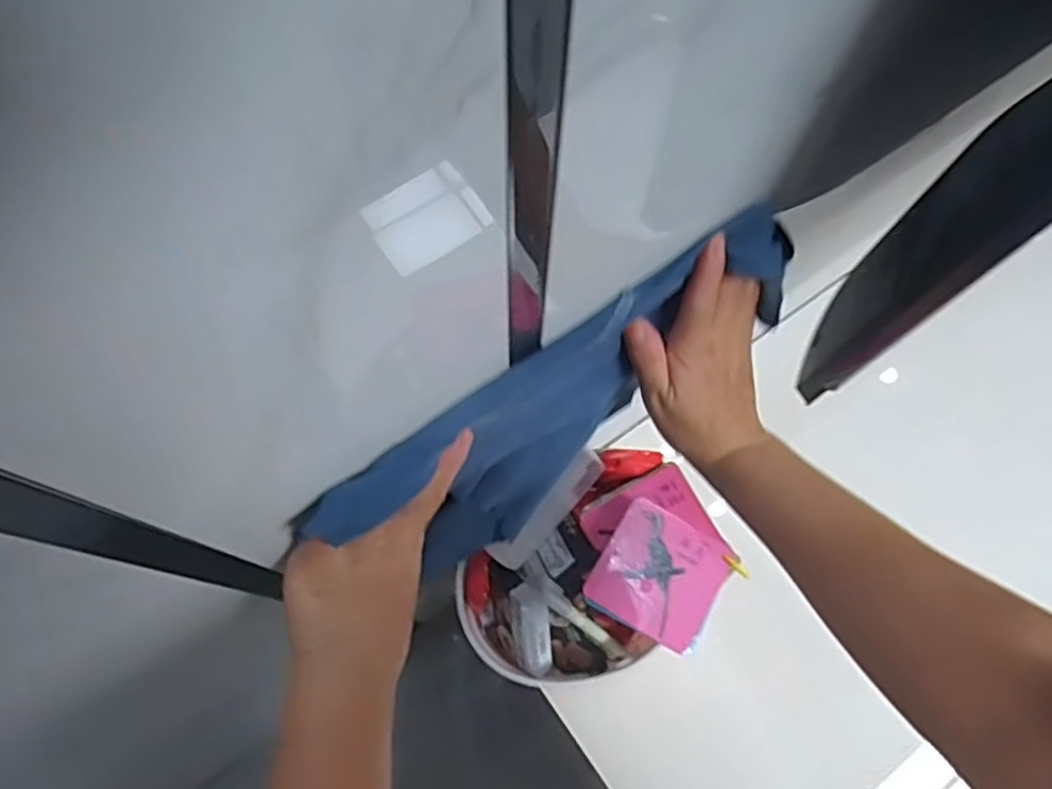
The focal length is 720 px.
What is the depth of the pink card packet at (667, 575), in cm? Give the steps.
Opposite edges: (606, 545), (712, 606)
True span ≈ 9.5 cm
Span in pixels = √((712 − 606)² + (606 − 545)²) = 122 px
Distance = focal length × true span / span in pixels = 720 × 9.5 / 122 = 56.1 cm
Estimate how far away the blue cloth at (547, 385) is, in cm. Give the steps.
Opposite edges: (297, 540), (772, 217)
True span ≈ 36.0 cm
Span in pixels = √((772 − 297)² + (540 − 217)²) = 574 px
Distance = focal length × true span / span in pixels = 720 × 36.0 / 574 = 45.2 cm
